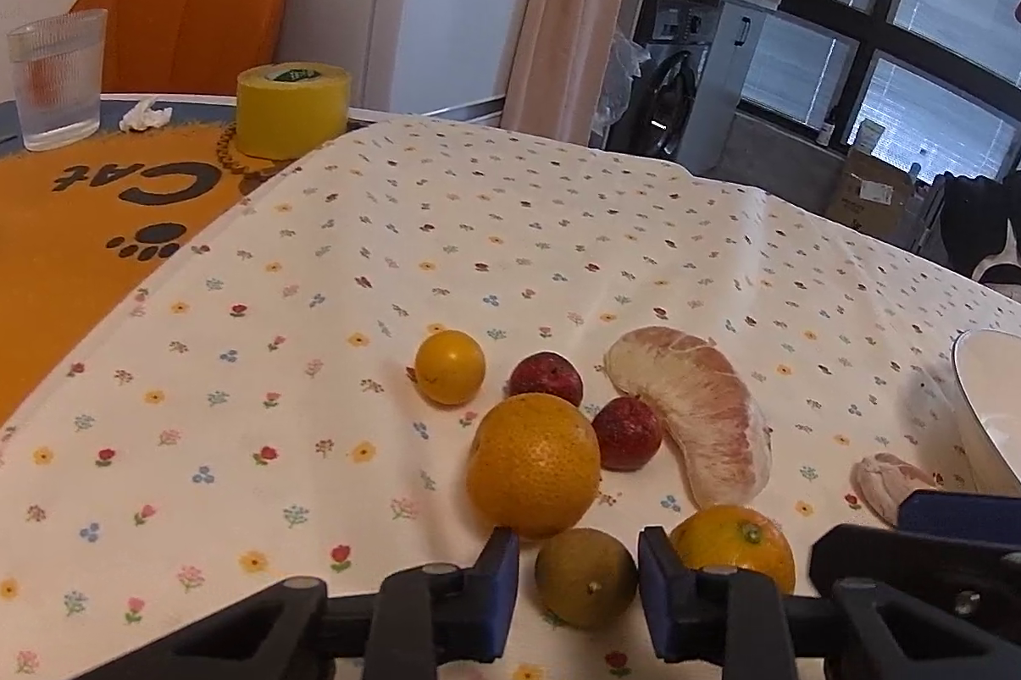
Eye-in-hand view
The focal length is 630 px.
Question: If you cropped inward from the left edge of this photo, which would be cut off first, the long peeled pomelo segment at column 695, row 412 or the large orange at column 534, row 465?
Answer: the large orange

Question: To give the small greenish-brown fruit at column 586, row 577 more sideways clearance from the yellow tape roll at column 294, row 109, which way should the small greenish-brown fruit at column 586, row 577 be slid in the image, left or right?
Answer: right

Question: Were this image turned on its side clockwise, would the small greenish-brown fruit at column 586, row 577 be shown below or above the yellow tape roll at column 294, row 109?
Answer: below

Question: Stretching a string straight from the camera to each, which of the yellow tape roll at column 294, row 109 or the small greenish-brown fruit at column 586, row 577 needs less string?
Answer: the small greenish-brown fruit

Question: With pixel x growing to the right, is the x of the large orange at column 534, row 465 minus the x of the long peeled pomelo segment at column 695, row 412 negative or positive?
Answer: negative

Question: If the robot collected items in top-down order as shown in the photo, which of the long peeled pomelo segment at column 695, row 412 or the yellow tape roll at column 294, row 109 would be collected earlier?
Answer: the yellow tape roll

